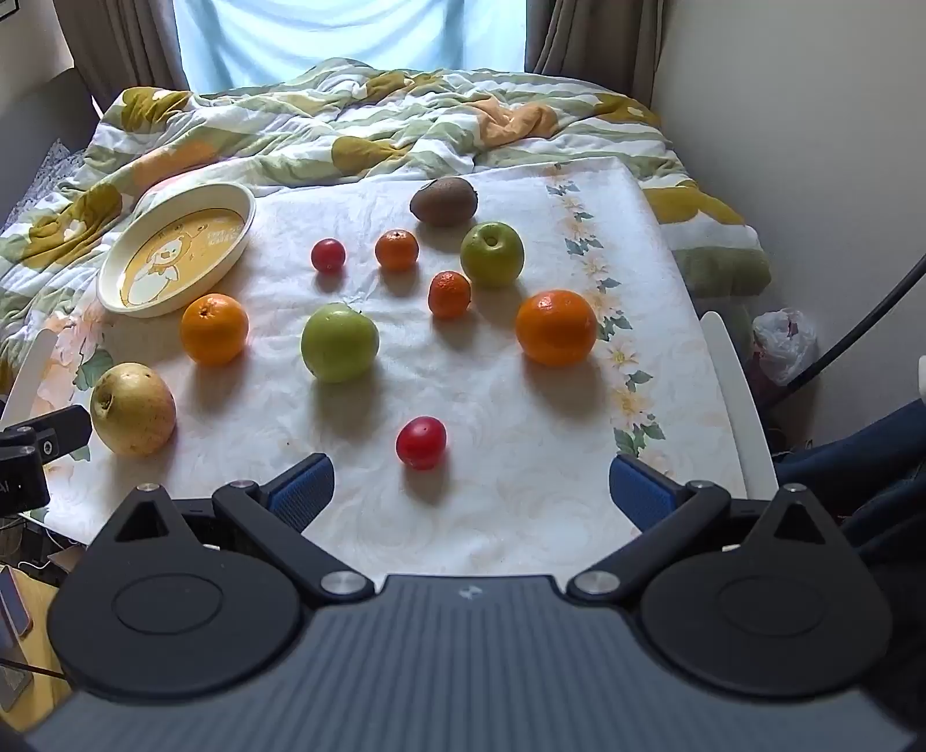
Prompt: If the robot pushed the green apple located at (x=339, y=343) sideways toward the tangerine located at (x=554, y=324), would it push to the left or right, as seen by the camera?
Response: right

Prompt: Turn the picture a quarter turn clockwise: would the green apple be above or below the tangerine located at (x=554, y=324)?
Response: above

